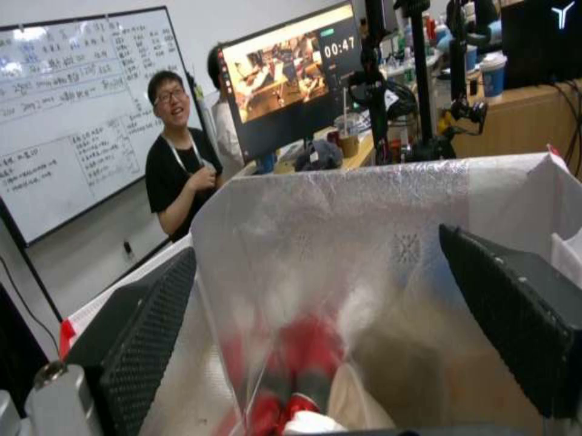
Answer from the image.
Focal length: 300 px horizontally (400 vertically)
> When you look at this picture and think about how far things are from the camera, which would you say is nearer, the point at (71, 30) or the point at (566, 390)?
the point at (566, 390)
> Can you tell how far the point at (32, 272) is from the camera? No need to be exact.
about 1.9 m
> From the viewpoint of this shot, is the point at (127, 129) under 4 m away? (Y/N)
Y
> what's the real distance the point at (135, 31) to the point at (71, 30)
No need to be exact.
about 0.5 m
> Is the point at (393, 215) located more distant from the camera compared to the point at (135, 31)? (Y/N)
N
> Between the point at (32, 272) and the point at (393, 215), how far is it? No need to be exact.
about 2.4 m
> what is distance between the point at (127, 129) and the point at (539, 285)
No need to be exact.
about 2.6 m
